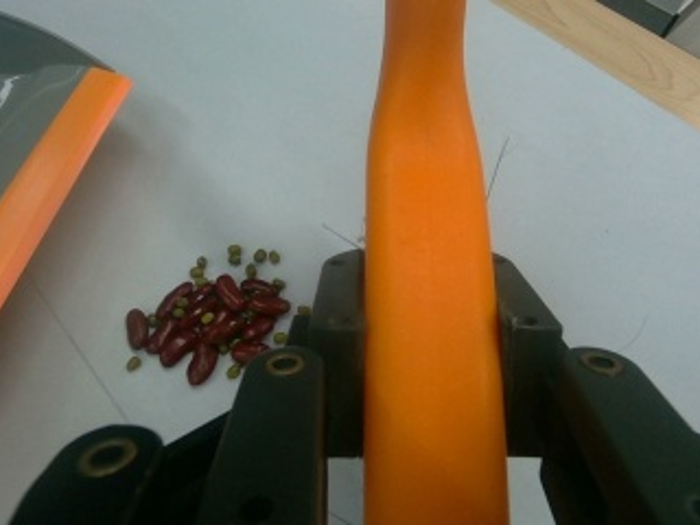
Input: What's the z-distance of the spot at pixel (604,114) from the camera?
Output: Roughly 25.2 cm.
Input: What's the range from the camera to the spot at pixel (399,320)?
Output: The depth is 8.1 cm.
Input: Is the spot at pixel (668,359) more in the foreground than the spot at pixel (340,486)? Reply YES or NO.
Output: NO
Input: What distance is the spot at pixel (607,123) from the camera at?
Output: Approximately 24.9 cm.
